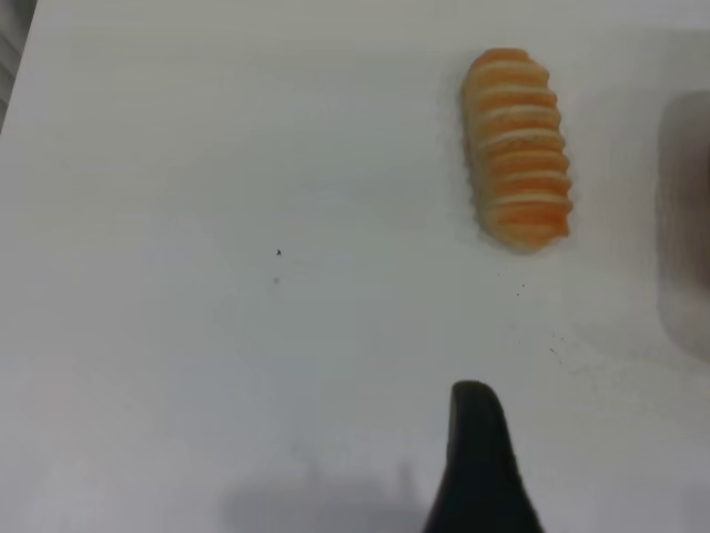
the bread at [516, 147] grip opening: 65 mm
